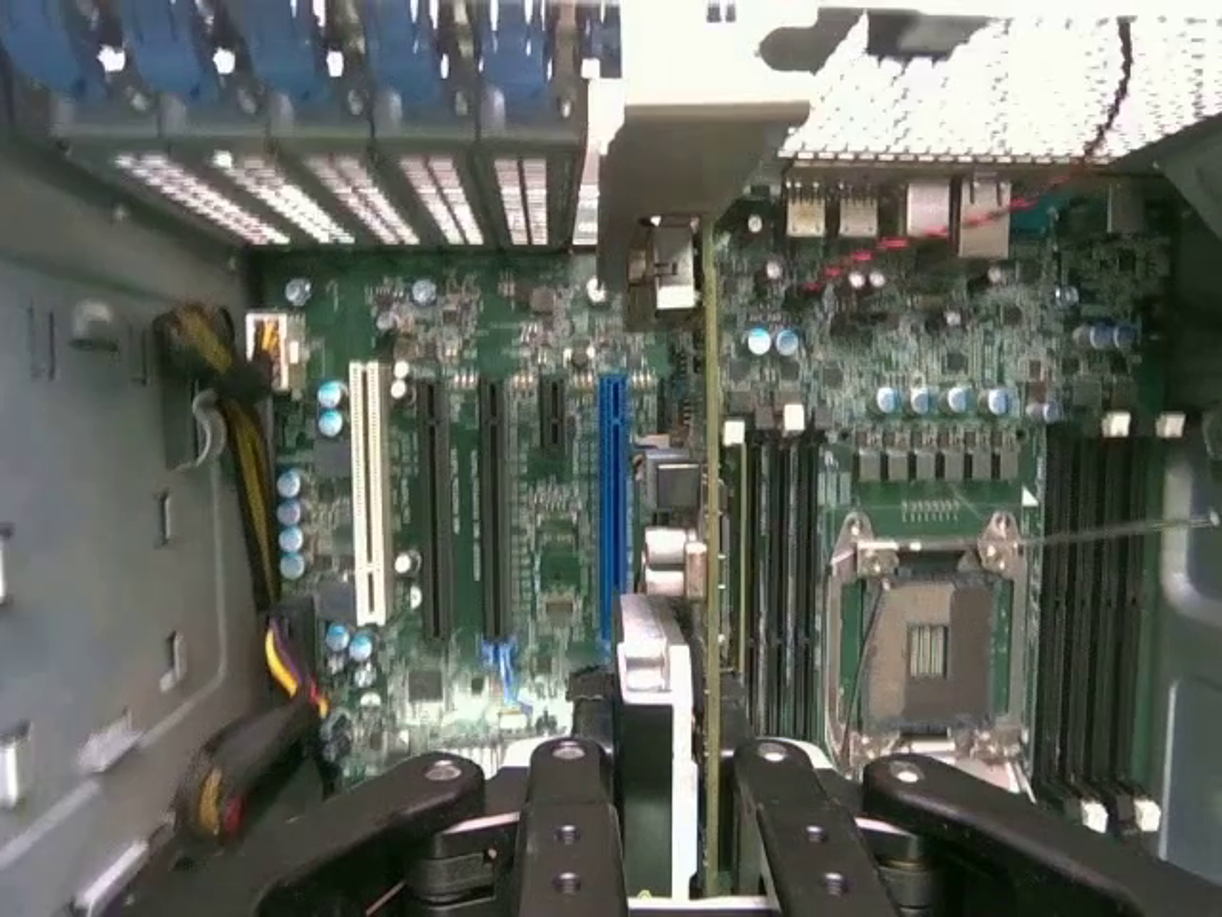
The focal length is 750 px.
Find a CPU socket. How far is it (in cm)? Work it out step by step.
Pixel: (930, 640)
Edge pixels: (825, 641), (1026, 641)
Size in the image = 1026 - 825 = 201 px
Real size ≈ 7.7 cm
Depth = focal length * real size / size in the image = 750 * 7.7 / 201 = 28.7 cm
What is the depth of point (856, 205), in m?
0.247
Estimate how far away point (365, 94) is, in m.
0.143
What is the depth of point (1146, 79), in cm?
16.4
